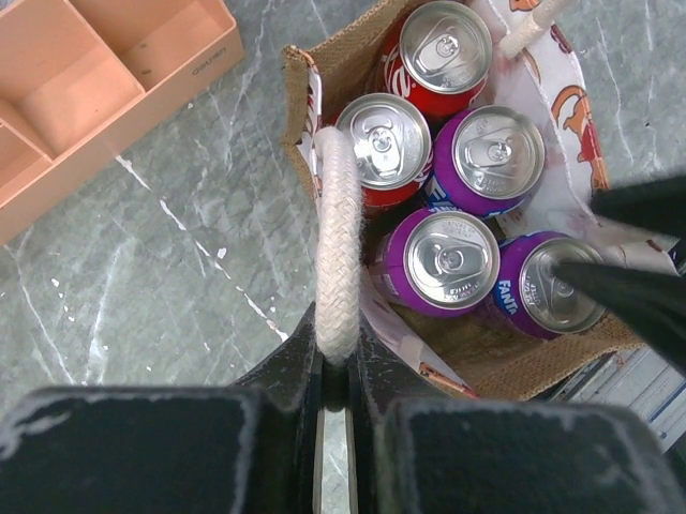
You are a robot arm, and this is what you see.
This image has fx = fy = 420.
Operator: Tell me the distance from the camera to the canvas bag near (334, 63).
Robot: about 21.0 centimetres
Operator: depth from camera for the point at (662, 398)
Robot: about 35.1 centimetres
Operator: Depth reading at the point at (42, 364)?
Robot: about 31.7 centimetres
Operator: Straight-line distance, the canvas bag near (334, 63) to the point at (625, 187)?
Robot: about 14.2 centimetres
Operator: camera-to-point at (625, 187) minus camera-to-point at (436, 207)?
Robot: about -8.9 centimetres
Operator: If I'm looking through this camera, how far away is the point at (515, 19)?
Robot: about 22.7 centimetres
